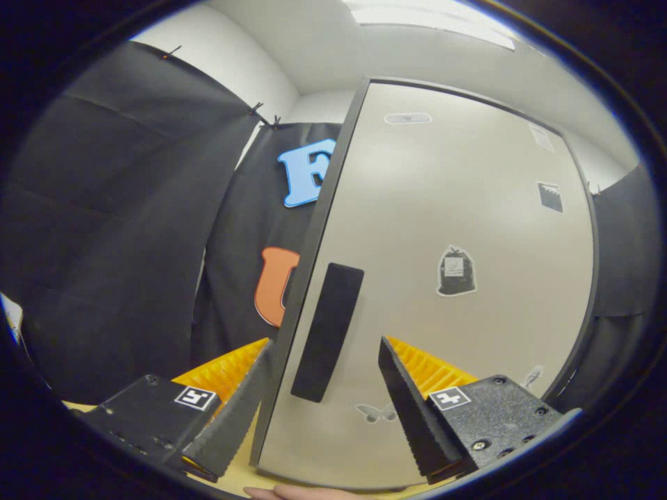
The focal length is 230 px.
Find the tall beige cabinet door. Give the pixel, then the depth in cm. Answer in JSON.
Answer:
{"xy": [434, 278], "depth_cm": 18.4}

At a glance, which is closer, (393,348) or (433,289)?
(393,348)

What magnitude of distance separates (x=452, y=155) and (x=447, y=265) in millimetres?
148

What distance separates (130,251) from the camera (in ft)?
1.894

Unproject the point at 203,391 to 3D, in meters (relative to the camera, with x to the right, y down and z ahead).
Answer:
(-0.050, 0.062, 0.059)

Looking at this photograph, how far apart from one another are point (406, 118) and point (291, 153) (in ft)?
3.169

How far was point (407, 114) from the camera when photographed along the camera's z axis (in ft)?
0.810

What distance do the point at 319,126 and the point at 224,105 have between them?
0.592 meters

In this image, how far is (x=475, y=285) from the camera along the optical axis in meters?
0.172

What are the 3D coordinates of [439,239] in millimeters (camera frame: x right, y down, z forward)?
(99, -11, 192)

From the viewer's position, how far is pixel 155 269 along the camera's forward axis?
0.651 meters

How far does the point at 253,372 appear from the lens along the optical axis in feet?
0.304

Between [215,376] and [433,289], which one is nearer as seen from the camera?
[215,376]

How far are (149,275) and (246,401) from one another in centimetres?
84.9

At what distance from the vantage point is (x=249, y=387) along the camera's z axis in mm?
83

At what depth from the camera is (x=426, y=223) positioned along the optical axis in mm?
199

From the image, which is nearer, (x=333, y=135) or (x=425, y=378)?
(x=425, y=378)

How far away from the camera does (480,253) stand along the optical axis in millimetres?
178
